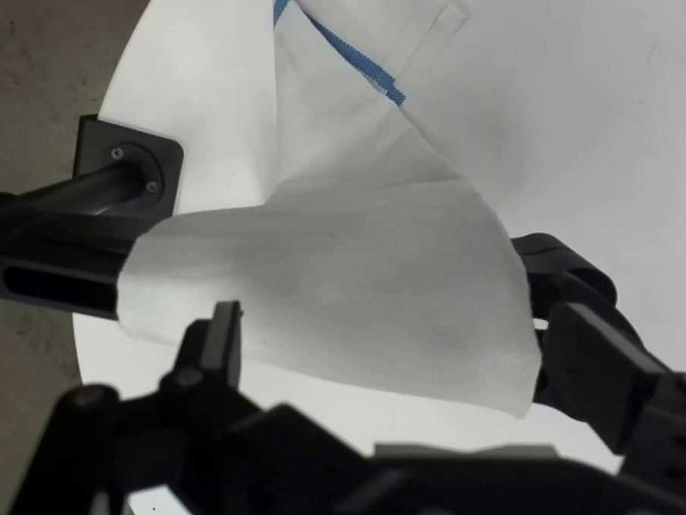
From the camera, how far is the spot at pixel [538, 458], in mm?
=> The camera is 102 mm from the spot at pixel [538, 458].
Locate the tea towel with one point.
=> [331, 288]
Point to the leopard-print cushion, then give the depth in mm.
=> This photo doesn't show any leopard-print cushion.
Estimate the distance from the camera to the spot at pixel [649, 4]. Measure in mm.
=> Looks like 383 mm.
